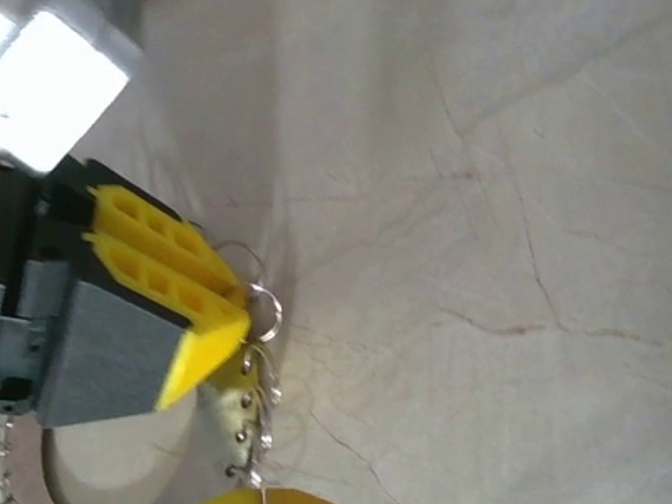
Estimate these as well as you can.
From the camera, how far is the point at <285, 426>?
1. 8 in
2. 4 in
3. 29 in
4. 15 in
1
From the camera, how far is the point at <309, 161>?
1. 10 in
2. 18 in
1
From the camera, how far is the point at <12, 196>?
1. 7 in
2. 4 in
1
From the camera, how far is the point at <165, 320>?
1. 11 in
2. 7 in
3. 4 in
2
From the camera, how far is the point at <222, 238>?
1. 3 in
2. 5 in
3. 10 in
3
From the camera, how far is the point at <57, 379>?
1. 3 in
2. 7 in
2
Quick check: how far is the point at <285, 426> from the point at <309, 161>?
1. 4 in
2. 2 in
1
